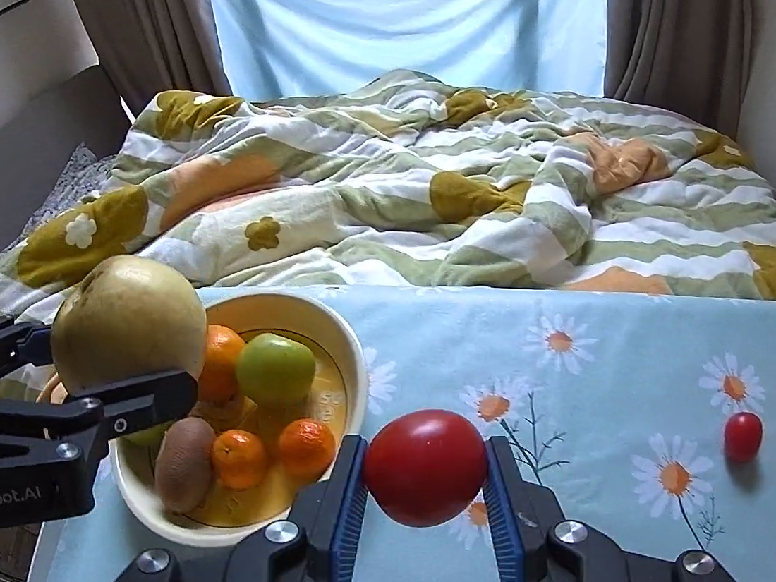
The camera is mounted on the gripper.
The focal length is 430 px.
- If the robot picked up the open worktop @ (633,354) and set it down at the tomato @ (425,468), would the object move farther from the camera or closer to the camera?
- closer
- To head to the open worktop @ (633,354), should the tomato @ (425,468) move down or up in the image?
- up
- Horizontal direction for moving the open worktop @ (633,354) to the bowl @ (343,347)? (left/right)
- left
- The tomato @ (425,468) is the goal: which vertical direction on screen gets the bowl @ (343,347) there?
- down
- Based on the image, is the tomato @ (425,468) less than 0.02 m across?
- no
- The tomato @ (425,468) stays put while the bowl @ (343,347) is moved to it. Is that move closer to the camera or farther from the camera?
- closer
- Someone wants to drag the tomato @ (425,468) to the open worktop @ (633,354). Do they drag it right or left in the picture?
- right
